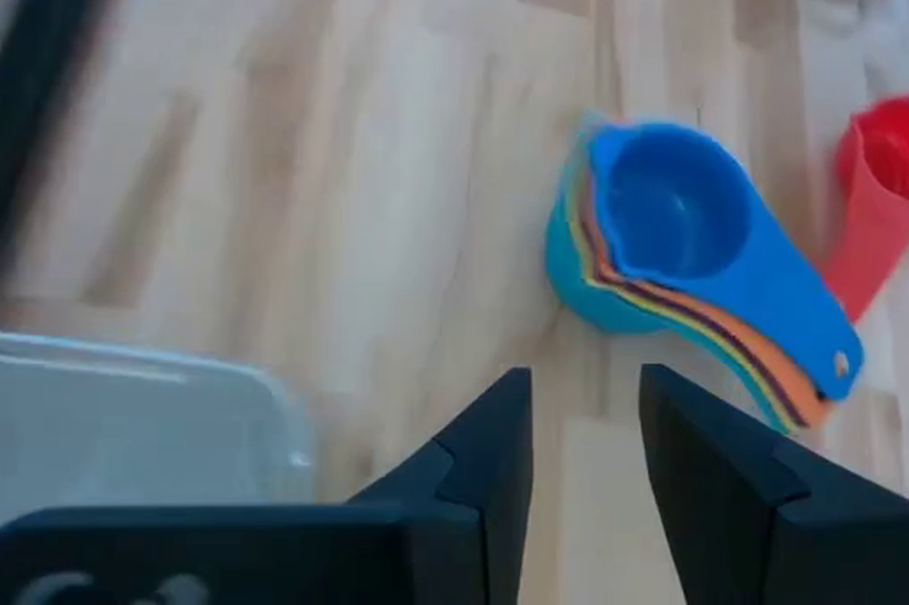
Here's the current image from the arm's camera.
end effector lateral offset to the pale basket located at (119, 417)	6.1 inches left
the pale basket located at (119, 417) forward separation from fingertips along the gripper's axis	3.0 inches
